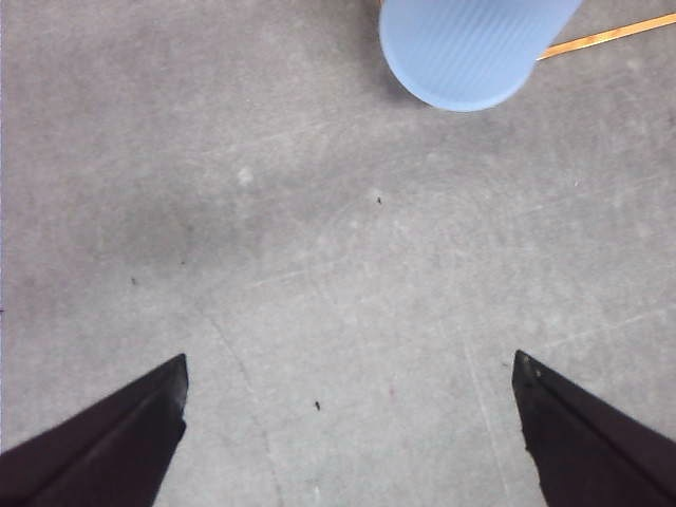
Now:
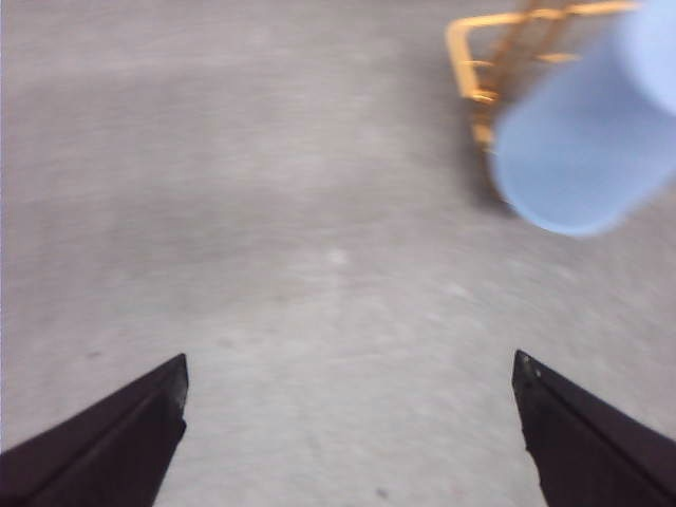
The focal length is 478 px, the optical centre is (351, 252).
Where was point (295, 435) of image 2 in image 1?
[229, 362]
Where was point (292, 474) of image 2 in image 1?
[232, 400]
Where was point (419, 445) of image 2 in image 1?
[357, 353]
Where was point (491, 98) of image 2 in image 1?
out of view
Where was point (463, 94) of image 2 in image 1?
out of view
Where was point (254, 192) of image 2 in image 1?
[144, 117]
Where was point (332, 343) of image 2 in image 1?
[254, 266]
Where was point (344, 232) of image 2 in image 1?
[251, 148]
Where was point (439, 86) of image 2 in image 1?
out of view
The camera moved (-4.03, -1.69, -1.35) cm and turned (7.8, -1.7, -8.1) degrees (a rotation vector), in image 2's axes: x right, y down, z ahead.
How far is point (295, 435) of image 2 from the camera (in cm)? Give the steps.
In image 1: (229, 362)
Lens distortion: small
With the camera's turn undone = (229, 362) rotated by (-7.8, 1.7, 8.1) degrees = (220, 414)
Parallax in x = 220 − 295 = -75 px
Pixels from centre = 220 − 351 = -131 px
Depth = (focal length × move right − pixels from centre × move ahead) / parallax = (478 × (-4.03) − (-131) × (-1.35)) / (-75) = (-1926.34 − 176.85) / (-75) = -2103.19 / (-75) = 28.0 cm
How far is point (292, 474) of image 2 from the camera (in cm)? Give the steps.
In image 1: (232, 400)
Lens distortion: small
With the camera's turn undone = (232, 400) rotated by (-7.8, 1.7, 8.1) degrees = (216, 455)
Parallax in x = 216 − 292 = -76 px
Pixels from centre = 216 − 351 = -135 px
Depth = (focal length × move right − pixels from centre × move ahead) / parallax = (478 × (-4.03) − (-135) × (-1.35)) / (-76) = (-1926.34 − 182.25) / (-76) = -2108.59 / (-76) = 27.7 cm
